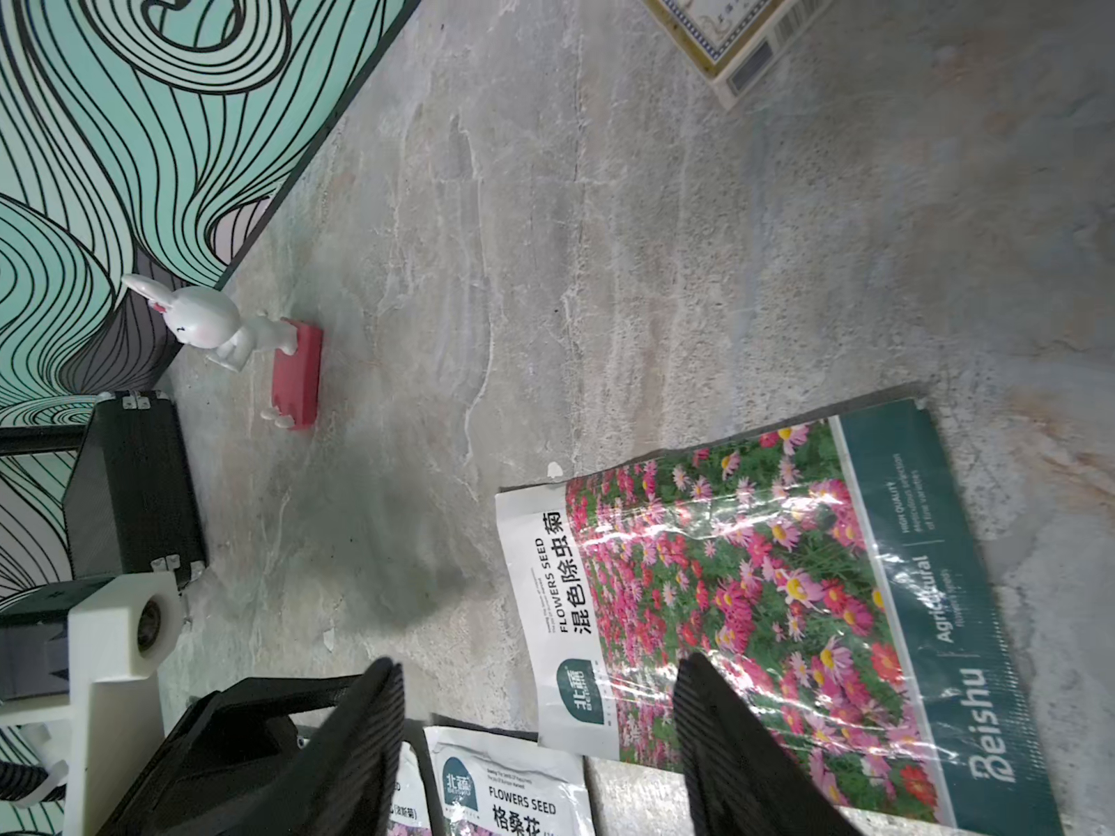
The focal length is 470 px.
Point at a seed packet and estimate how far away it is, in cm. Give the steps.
Pixel: (782, 550)
Edge pixels: (539, 713), (997, 613)
Span in the image = sqrt((997 - 539)**2 + (713 - 613)**2) = 469 px
Physical span ~ 17.5 cm
Distance from the camera = focal length * physical span / span in the image = 470 * 17.5 / 469 = 17.5 cm
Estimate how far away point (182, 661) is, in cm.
54.8
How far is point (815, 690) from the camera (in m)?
0.15
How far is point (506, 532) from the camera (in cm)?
23.2
